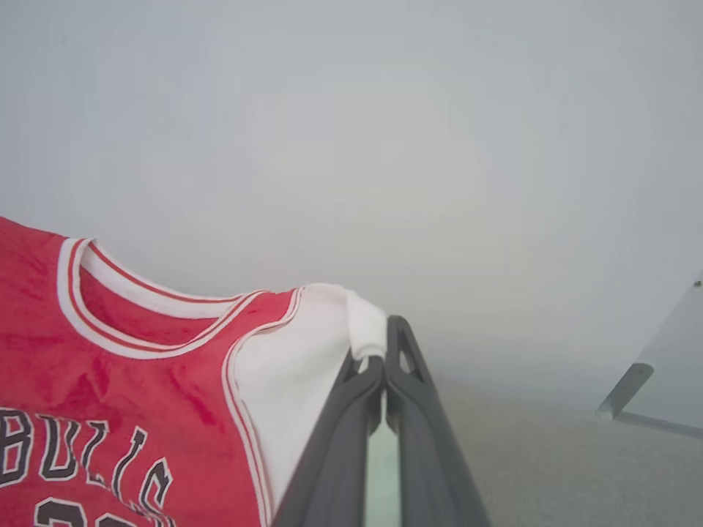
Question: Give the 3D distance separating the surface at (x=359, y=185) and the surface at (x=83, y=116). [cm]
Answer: ~35.1cm

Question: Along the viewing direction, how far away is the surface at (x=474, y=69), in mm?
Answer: It's 319mm away.

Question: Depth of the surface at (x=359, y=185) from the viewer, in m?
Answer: 0.433m, roughly.

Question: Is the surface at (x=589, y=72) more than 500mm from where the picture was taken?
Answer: no

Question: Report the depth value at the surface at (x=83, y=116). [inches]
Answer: Its depth is about 18.1in.

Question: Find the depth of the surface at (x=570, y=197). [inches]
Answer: Close to 14.8in.

